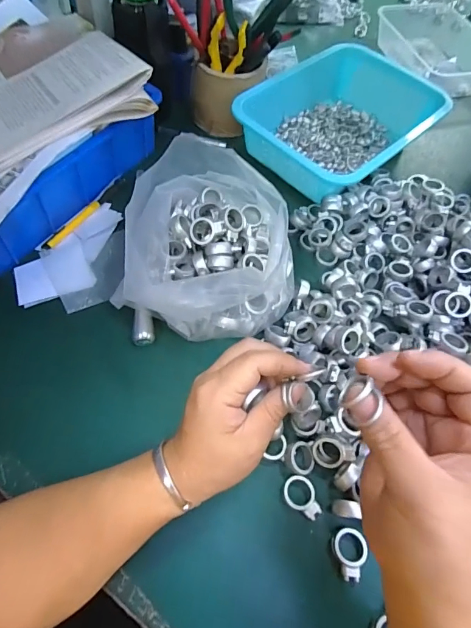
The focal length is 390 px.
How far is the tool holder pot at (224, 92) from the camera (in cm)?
55.3
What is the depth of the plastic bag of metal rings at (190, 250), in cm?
38.8
